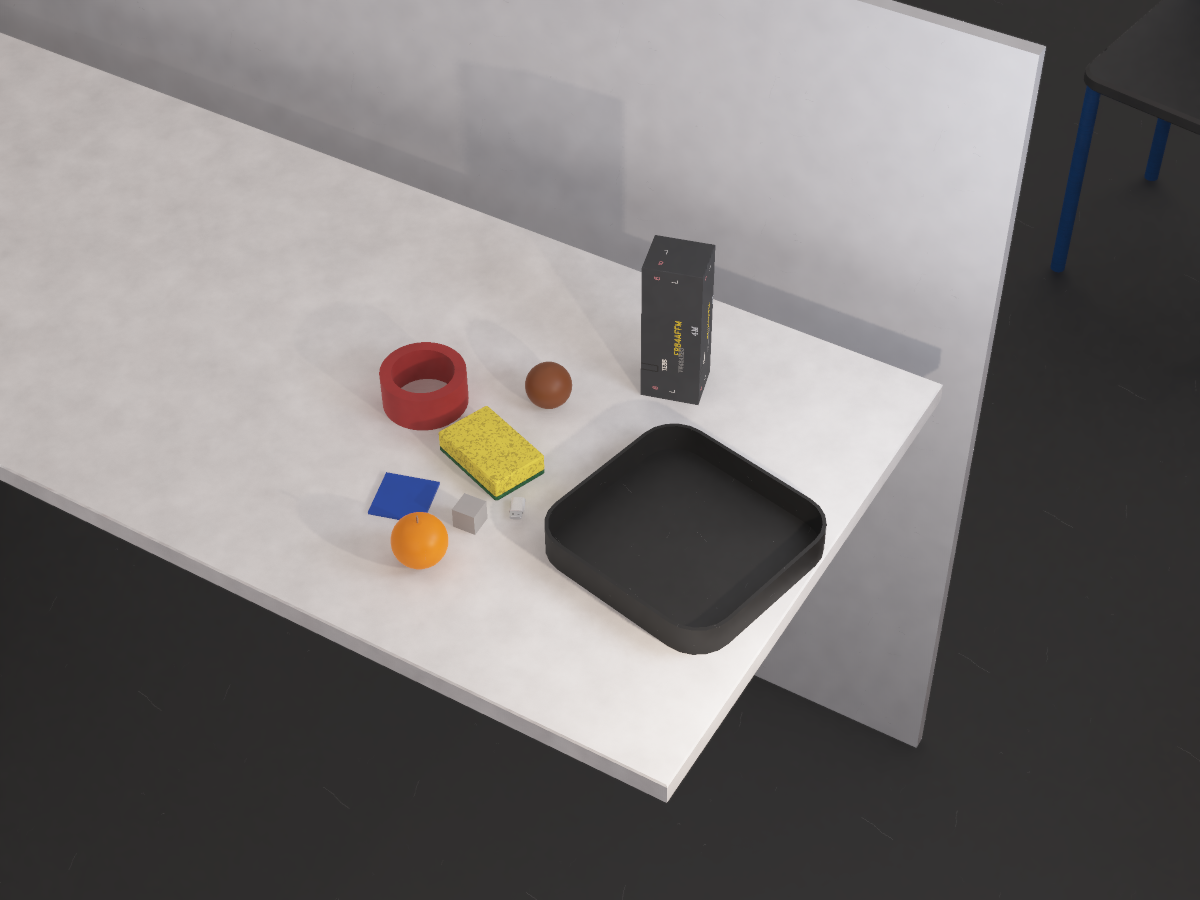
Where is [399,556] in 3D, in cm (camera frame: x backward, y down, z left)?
(-215.5, 11.7, 22.0)

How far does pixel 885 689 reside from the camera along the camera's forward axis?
3029 millimetres

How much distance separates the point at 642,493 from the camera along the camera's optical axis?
225.7 cm

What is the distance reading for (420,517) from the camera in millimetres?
2158

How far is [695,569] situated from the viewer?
2175mm

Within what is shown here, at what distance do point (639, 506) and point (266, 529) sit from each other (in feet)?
1.391

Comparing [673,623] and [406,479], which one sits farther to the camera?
[406,479]

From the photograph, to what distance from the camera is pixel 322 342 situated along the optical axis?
244.9 centimetres

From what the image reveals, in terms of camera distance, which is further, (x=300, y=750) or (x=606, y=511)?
(x=300, y=750)

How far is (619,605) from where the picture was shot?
2127 millimetres

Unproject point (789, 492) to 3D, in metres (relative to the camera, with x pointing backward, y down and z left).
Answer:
(-2.213, 0.048, -0.213)

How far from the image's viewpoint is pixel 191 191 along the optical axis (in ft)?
8.752

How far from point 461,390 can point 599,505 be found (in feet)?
0.749

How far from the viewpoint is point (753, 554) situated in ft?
7.185

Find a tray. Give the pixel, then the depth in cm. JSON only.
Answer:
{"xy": [685, 537], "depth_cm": 220.9}

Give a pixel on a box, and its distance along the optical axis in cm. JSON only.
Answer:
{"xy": [676, 319], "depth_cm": 227.6}

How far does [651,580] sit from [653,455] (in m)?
0.194

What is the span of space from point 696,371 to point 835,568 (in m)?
0.685

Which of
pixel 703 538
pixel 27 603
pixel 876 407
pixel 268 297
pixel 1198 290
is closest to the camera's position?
pixel 703 538
